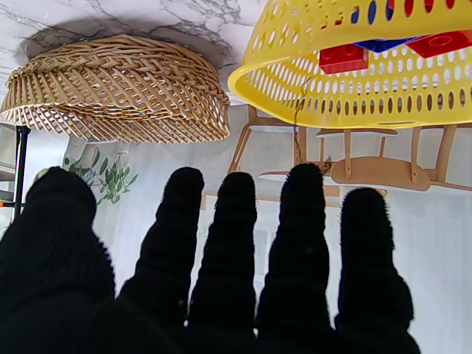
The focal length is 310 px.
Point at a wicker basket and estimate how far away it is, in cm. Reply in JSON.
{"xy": [122, 87], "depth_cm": 26.8}
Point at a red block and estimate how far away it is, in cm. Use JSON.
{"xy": [344, 58], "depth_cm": 23.0}
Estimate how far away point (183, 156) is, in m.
0.86
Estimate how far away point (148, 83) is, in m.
0.27
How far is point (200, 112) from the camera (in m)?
0.30
